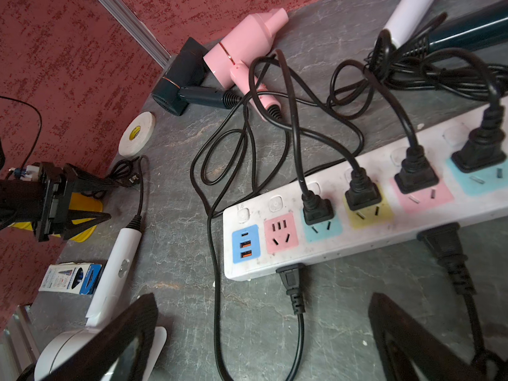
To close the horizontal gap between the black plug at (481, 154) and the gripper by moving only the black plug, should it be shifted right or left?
left

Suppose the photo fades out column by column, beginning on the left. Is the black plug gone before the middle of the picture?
no

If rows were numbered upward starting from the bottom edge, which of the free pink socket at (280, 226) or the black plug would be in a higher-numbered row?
the black plug

